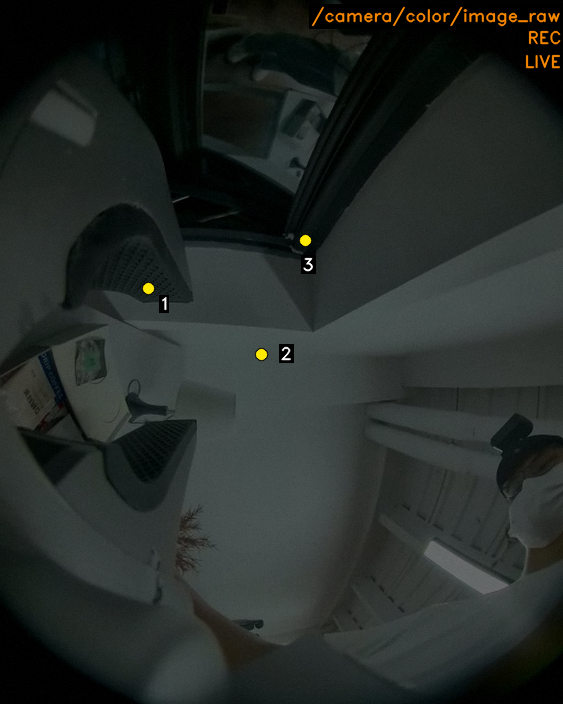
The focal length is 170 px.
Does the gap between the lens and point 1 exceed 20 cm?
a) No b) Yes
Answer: a
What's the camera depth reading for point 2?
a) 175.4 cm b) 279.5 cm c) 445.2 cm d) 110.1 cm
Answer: d
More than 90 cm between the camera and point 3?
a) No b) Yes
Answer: a
